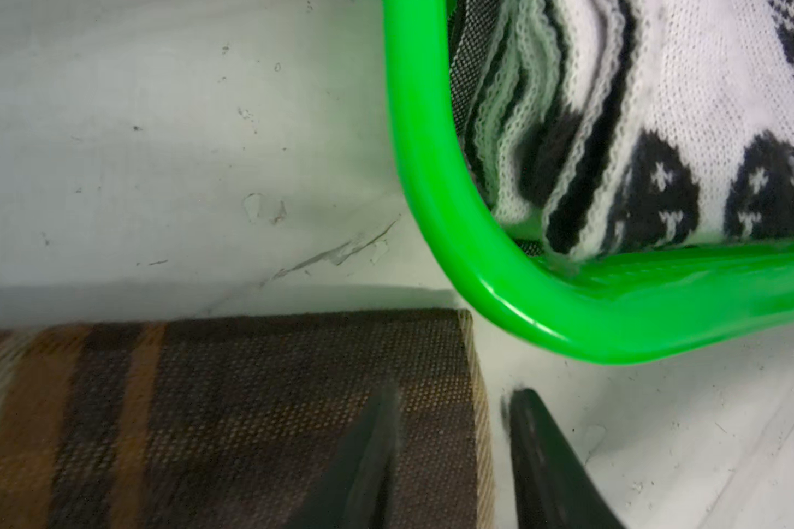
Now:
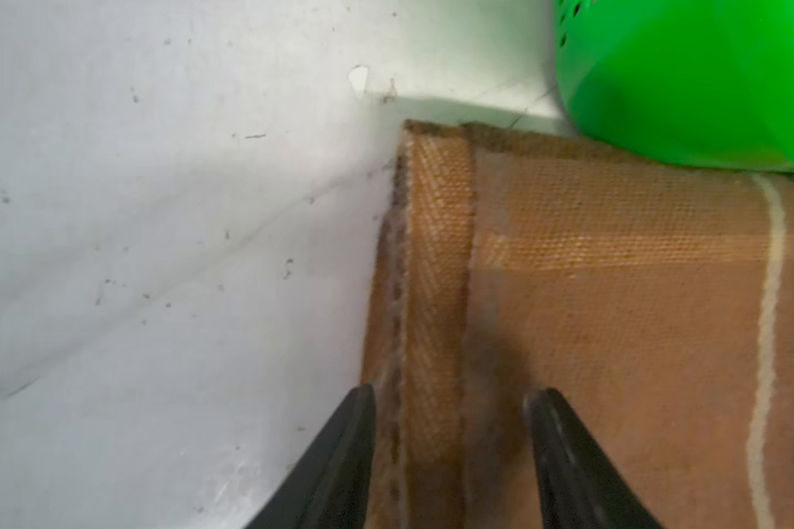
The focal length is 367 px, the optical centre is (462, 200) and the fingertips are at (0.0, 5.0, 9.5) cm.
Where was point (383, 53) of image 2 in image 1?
[274, 181]
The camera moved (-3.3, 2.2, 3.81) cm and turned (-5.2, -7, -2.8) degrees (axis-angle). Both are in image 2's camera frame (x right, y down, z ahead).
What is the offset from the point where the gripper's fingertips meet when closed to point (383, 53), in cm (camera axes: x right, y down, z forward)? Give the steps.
Same point in image 1: (274, 181)
Lens distortion: small, but non-square pixels can throw off triangulation
Depth by eye: about 12.8 cm
Right of the camera: about -2.8 cm
Down from the camera: about -4.8 cm
Offset = (right, down, depth) - fingertips = (-2.8, -4.8, 12.8) - (0.0, 5.0, 9.5) = (-2.8, -9.8, 3.3) cm
Would closing now pinch that exact spot? no
